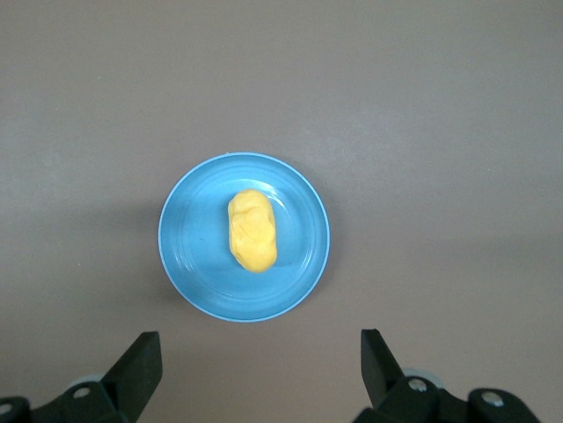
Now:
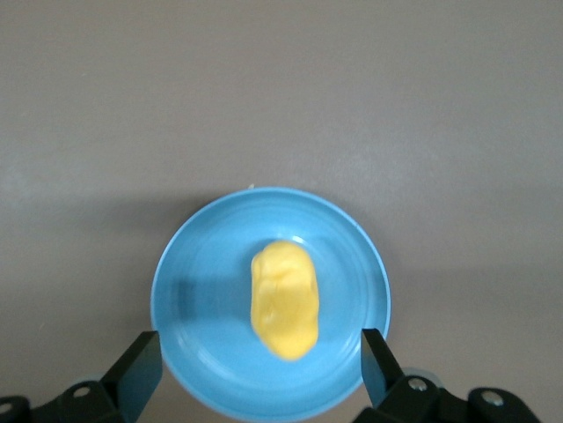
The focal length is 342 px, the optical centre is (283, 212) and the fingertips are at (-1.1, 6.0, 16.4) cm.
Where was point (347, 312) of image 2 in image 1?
[300, 243]
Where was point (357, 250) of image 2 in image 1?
[307, 198]
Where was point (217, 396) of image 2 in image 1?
[210, 306]
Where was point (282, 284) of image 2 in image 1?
[248, 217]
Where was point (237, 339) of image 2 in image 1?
[222, 266]
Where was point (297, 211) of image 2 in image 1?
[261, 169]
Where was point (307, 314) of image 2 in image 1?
[267, 237]
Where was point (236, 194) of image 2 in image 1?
[215, 158]
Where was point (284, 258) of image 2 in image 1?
[249, 199]
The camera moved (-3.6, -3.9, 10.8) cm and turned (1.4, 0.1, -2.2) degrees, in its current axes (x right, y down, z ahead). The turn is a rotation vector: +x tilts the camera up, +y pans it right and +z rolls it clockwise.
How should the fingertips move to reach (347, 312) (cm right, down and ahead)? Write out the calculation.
In image 1: (300, 243)
Lens distortion: small
Without the rotation = (300, 243) rotated by (-1.4, -0.1, 2.2) degrees = (298, 252)
Disparity in y = 252 - 312 = -60 px
Pixels from centre = 252 - 212 = 40 px
Depth = (focal length * move down - pixels from centre * move ahead) / disparity = (342 * (-3.9) - 40 * 10.8) / (-60) = (-1333.8 - 432) / (-60) = -1765.8 / (-60) = 29.4 cm
Right of the camera = (x - centre x) * depth / focal length = (347 - 283) * 29.4 / 342 = 5.5 cm
Down from the camera = (y - centre y) * depth / focal length = (312 - 212) * 29.4 / 342 = 8.6 cm
Offset = (right, down, depth) - fingertips = (5.5, 8.6, 29.4) - (-1.1, 6.0, 16.4) = (6.6, 2.6, 13.0) cm
Would closing now pinch that exact spot? no
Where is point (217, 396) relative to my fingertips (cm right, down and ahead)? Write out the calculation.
In image 1: (210, 306)
Lens distortion: small
Without the rotation = (210, 306) rotated by (-1.4, -0.1, 2.2) degrees = (205, 312)
Disparity in y = 312 - 396 = -84 px
Pixels from centre = 312 - 212 = 100 px
Depth = (focal length * move down - pixels from centre * move ahead) / disparity = (342 * (-3.9) - 100 * 10.8) / (-84) = (-1333.8 - 1080) / (-84) = -2413.8 / (-84) = 28.7 cm
Right of the camera = (x - centre x) * depth / focal length = (217 - 283) * 28.7 / 342 = -5.5 cm
Down from the camera = (y - centre y) * depth / focal length = (396 - 212) * 28.7 / 342 = 15.4 cm
Offset = (right, down, depth) - fingertips = (-5.5, 15.4, 28.7) - (-1.1, 6.0, 16.4) = (-4.4, 9.4, 12.3) cm
Would closing now pinch that exact spot? no
